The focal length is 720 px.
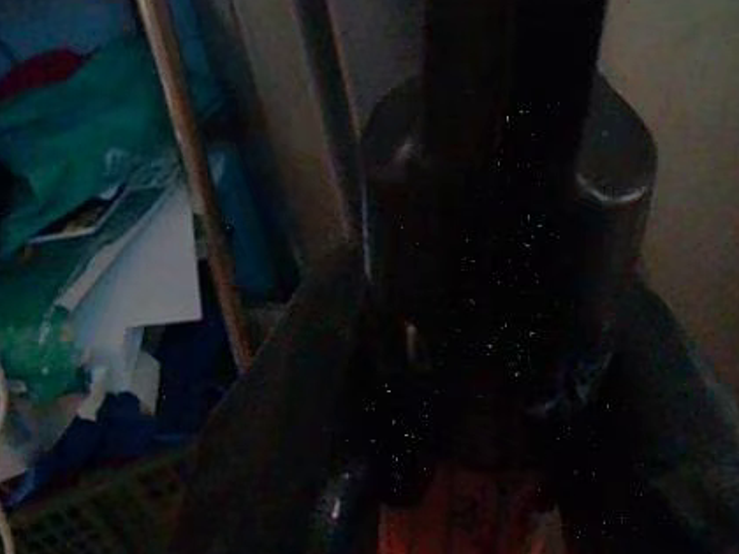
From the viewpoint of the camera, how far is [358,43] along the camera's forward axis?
0.335 m

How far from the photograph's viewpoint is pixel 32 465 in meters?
0.673

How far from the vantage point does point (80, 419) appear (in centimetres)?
66.6

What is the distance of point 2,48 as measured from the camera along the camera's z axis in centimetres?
80.4

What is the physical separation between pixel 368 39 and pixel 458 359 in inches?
11.78

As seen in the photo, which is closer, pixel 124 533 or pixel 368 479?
pixel 368 479

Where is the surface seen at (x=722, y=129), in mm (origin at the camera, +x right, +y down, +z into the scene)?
(241, -101, 459)

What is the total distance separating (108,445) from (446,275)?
0.709 meters

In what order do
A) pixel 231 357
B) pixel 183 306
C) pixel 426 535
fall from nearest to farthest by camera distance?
pixel 426 535 < pixel 183 306 < pixel 231 357

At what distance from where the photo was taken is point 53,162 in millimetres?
611

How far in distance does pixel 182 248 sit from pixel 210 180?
2.52 inches

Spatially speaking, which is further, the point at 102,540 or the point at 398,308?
the point at 102,540

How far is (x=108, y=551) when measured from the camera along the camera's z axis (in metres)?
0.775

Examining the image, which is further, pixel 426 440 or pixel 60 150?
pixel 60 150

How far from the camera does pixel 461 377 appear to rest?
0.210 feet

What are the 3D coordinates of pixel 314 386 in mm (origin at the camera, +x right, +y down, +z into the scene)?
(-5, 9, 62)

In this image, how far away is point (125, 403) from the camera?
590 mm

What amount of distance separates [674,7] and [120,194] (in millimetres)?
491

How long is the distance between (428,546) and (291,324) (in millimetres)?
34

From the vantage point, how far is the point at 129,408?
59.5 centimetres

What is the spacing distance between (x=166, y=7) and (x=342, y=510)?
0.532m

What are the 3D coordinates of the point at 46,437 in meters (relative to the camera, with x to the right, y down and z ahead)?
(-0.291, 0.144, 0.662)

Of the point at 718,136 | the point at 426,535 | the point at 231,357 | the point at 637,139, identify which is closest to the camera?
the point at 637,139
